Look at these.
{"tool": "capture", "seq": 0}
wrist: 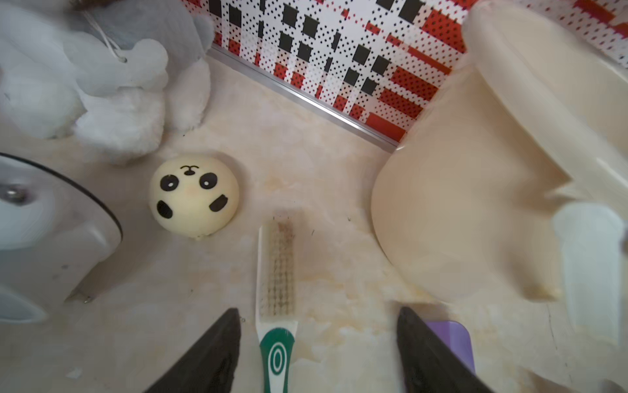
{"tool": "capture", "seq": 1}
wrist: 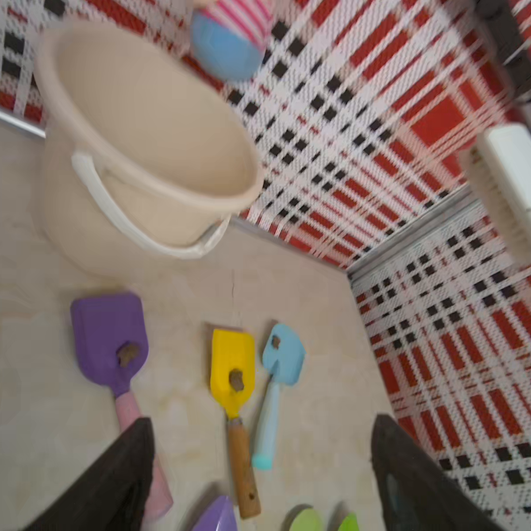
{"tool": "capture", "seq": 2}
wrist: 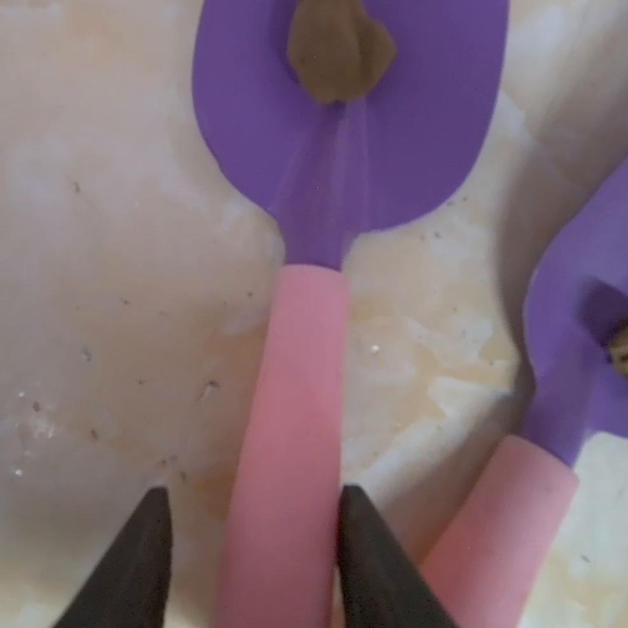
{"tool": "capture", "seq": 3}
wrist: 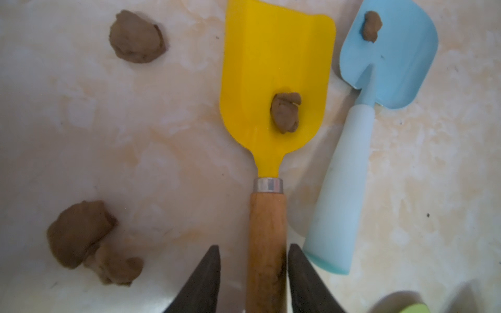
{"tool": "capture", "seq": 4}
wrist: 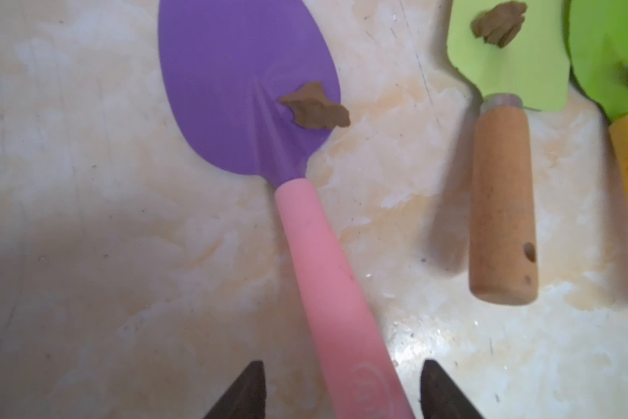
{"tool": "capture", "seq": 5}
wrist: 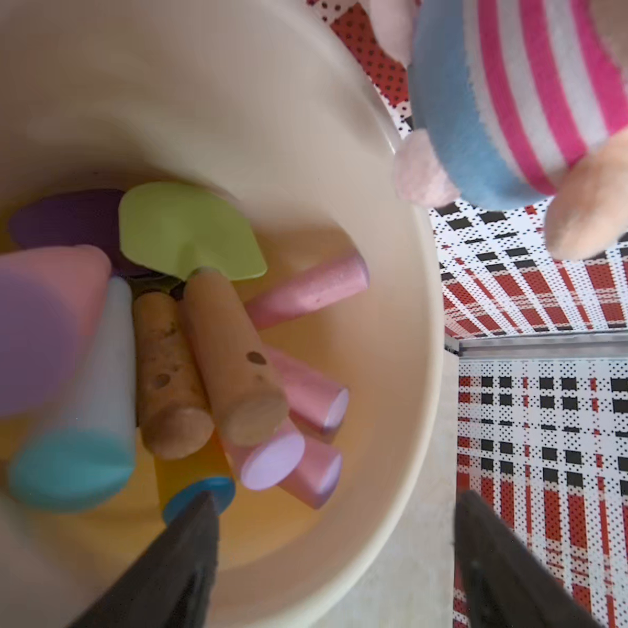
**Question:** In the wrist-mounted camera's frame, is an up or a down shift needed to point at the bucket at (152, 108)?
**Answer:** In the camera picture, the jaws need to travel toward the bucket at (152, 108) by going up.

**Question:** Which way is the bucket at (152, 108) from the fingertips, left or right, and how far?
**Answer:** The lateral shift required before the jaws line up with the bucket at (152, 108) is 7.3 cm left.

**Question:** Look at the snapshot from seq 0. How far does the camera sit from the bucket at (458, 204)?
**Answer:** From the lens, the bucket at (458, 204) is about 14.3 cm away.

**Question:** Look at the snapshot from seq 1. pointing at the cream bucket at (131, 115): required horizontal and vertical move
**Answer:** The in-plane displacement between the gripper axis and the cream bucket at (131, 115) amounts to 15.5 cm left and 7.4 cm up.

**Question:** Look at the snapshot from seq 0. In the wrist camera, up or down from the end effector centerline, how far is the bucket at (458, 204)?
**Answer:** In the eye-in-hand camera, the up/down gap between the gripper's aim and the bucket at (458, 204) is 1.8 cm up.

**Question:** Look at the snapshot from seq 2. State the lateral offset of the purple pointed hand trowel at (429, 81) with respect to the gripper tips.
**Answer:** Compared with the fingertips, the purple pointed hand trowel at (429, 81) sits off to the side by 4.3 cm right.

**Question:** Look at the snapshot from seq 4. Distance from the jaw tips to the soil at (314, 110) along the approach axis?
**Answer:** The along-axis distance from the fingertips to the soil at (314, 110) works out to 6.3 cm.

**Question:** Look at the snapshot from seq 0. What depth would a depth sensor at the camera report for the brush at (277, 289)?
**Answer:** From the lens, the brush at (277, 289) is about 19.4 cm away.

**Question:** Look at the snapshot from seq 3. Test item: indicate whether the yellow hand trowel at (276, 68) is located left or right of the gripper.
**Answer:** The yellow hand trowel at (276, 68) lies to the gripper's right.

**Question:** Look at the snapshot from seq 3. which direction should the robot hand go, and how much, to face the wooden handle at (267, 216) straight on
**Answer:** The gripper is lined up with the wooden handle at (267, 216) once it moves 0.7 cm right and 1.8 cm up.

